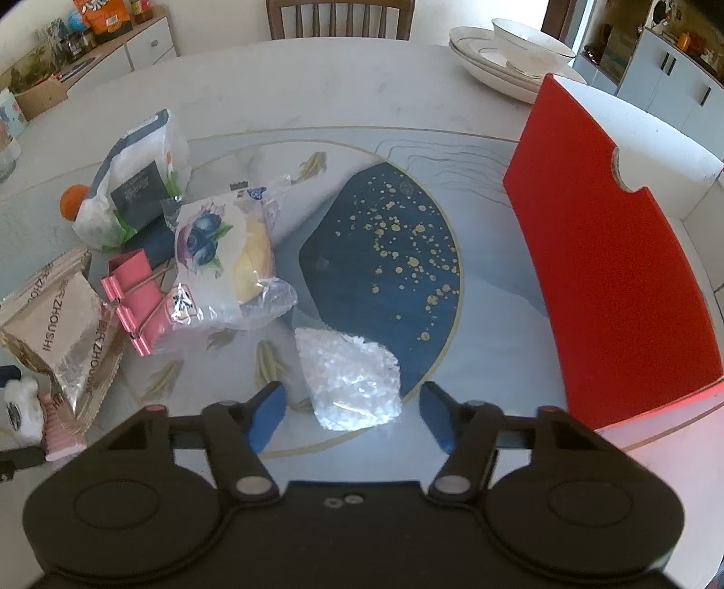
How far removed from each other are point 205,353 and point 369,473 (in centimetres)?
10.7

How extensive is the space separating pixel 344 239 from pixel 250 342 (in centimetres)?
8.5

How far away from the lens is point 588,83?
64.16 inches

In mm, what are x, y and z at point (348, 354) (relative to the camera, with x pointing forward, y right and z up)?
(125, -3, -17)

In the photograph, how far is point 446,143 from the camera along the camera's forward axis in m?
0.257

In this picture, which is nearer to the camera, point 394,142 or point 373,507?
point 373,507

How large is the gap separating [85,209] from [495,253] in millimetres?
268

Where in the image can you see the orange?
[73, 200]

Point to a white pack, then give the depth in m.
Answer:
(136, 181), 0.179 m

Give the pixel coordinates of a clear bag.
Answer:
(351, 376)

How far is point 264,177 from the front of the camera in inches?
9.17

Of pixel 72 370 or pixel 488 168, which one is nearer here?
pixel 72 370

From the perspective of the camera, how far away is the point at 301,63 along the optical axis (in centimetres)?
33.5

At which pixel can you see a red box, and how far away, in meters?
(607, 272), 0.130 meters

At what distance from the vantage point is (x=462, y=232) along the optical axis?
0.694ft

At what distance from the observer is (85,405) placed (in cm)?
13.6

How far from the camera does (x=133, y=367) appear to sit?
165mm

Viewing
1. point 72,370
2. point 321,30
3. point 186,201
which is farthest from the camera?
point 321,30

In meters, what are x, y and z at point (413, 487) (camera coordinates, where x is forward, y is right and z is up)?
(0.056, 0.011, -0.034)

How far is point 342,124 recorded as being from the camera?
0.266m

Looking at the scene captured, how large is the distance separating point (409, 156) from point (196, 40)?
3.589 feet

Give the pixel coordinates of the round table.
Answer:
[317,91]
